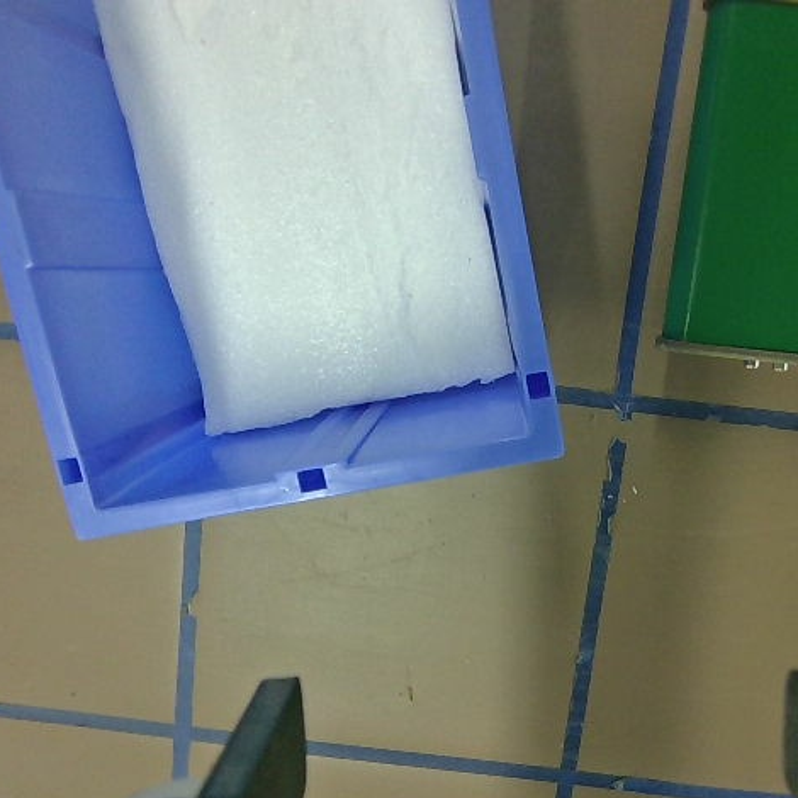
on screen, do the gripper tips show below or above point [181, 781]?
Above

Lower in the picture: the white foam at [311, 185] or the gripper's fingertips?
The gripper's fingertips

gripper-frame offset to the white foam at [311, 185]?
Left by 98 mm, up by 143 mm and forward by 254 mm

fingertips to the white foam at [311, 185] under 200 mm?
No

